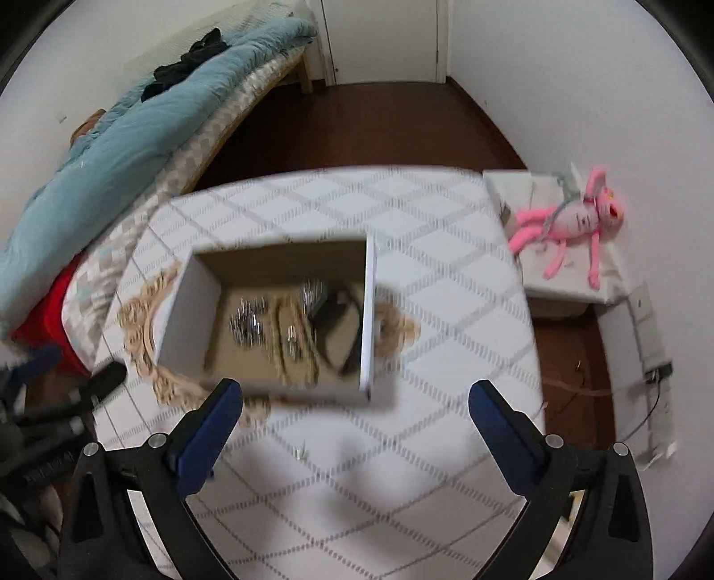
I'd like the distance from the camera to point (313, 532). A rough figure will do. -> 17 centimeters
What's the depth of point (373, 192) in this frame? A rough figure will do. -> 33 centimeters
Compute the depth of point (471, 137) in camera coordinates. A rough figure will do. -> 113 centimeters
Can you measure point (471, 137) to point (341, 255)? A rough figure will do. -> 135 centimeters
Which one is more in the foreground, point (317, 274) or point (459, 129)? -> point (317, 274)
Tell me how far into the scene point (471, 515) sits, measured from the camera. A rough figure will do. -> 16 centimeters
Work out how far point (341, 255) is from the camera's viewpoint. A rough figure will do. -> 23 centimeters
